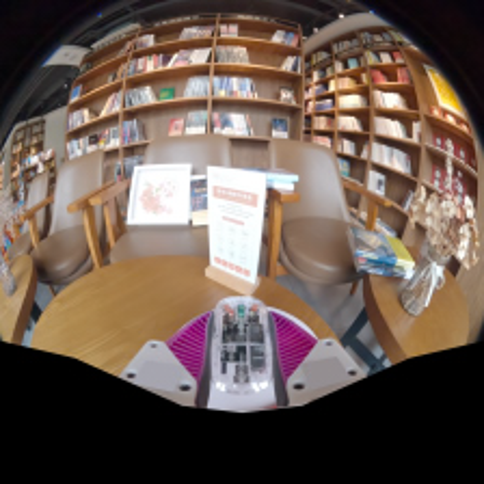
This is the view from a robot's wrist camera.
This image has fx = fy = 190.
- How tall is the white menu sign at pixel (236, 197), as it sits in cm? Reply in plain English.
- In this pose, the height of the white menu sign at pixel (236, 197) is 21.3 cm.
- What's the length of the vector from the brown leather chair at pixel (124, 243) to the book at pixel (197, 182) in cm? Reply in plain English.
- distance from the brown leather chair at pixel (124, 243) to the book at pixel (197, 182) is roughly 41.9 cm
